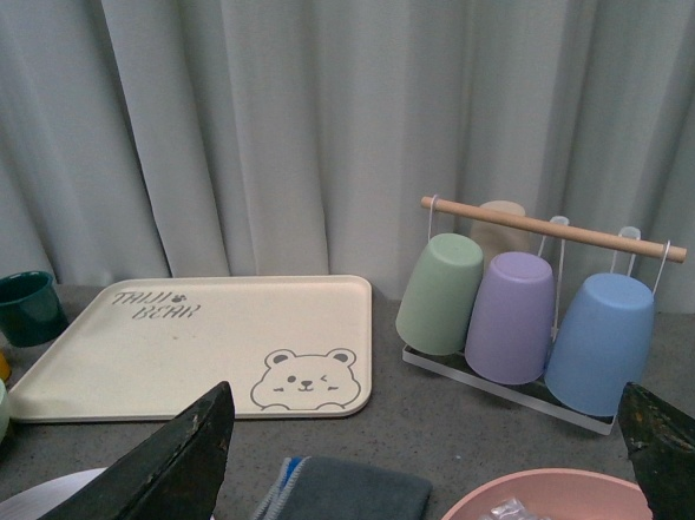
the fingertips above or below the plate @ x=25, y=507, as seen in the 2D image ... above
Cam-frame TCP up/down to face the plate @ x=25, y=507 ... down
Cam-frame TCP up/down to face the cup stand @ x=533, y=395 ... down
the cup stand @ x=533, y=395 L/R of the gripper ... right
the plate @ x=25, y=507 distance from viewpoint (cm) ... 36
